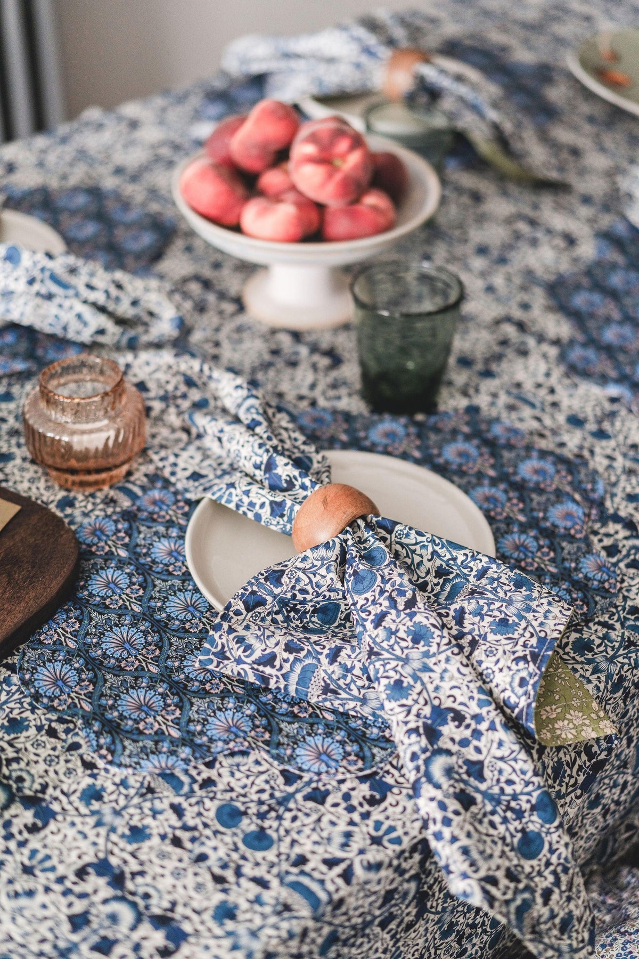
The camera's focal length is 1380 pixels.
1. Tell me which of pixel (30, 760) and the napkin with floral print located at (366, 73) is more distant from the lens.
napkin with floral print located at (366, 73)
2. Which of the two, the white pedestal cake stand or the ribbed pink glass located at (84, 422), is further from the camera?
white pedestal cake stand
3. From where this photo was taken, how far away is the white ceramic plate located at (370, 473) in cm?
97.3
